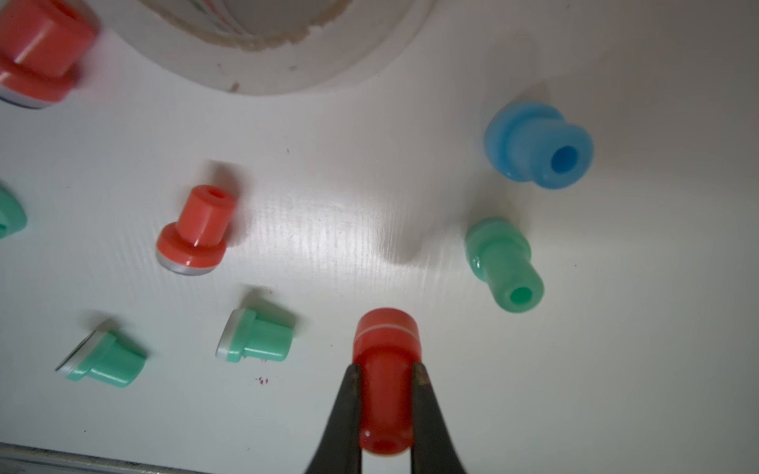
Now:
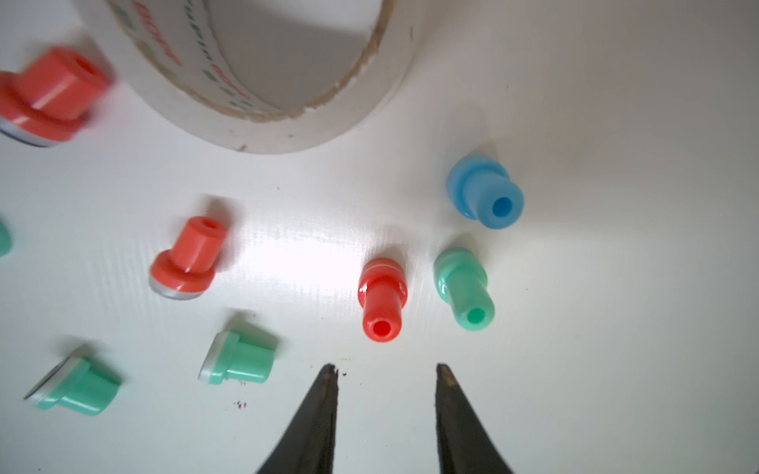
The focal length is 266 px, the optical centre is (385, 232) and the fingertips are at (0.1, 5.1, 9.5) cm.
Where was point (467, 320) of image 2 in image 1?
[509, 301]
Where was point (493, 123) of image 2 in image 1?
[543, 60]
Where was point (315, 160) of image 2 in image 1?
[327, 111]
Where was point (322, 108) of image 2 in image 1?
[331, 25]
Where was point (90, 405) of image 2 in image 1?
[118, 377]
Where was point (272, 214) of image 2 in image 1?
[283, 181]
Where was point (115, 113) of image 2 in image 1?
[107, 67]
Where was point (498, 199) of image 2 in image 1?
[559, 149]
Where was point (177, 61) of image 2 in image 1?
out of view
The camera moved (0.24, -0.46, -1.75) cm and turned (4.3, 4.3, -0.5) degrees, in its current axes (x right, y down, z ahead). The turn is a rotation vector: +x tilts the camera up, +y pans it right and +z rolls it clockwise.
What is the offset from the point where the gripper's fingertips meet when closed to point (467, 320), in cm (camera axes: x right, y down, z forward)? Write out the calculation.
Match in image 1: (509, 301)
Lens distortion: small
Without the rotation = (509, 301) rotated by (-4.3, -4.3, 0.5) degrees = (487, 321)
Disparity in x = 487 - 467 = 20 px
Pixels from centre = 487 - 385 = 102 px
Depth = (focal length * move right - pixels from centre * move ahead) / disparity = (266 * 0.24 - 102 * (-1.75)) / 20 = (63.84 - (-178.5)) / 20 = 242.34 / 20 = 12.1 cm
Right of the camera ≈ 3.7 cm
Down from the camera ≈ 3.8 cm
Offset = (right, down, depth) - fingertips = (3.7, 3.8, 12.1) - (0.1, 5.1, 9.5) = (3.6, -1.3, 2.6) cm
Between the fingers? no
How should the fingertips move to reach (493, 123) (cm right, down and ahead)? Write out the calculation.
Match in image 1: (543, 60)
Lens distortion: small
Without the rotation = (543, 60) rotated by (-4.3, -4.3, 0.5) degrees = (512, 94)
Disparity in y = 94 - 123 = -29 px
Pixels from centre = 94 - 232 = -138 px
Depth = (focal length * move down - pixels from centre * move ahead) / disparity = (266 * (-0.46) - (-138) * (-1.75)) / (-29) = (-122.36 - 241.5) / (-29) = -363.86 / (-29) = 12.5 cm
Right of the camera ≈ 5.1 cm
Down from the camera ≈ -4.8 cm
Offset = (right, down, depth) - fingertips = (5.1, -4.8, 12.5) - (0.1, 5.1, 9.5) = (5.0, -9.9, 3.0) cm
Between the fingers? no
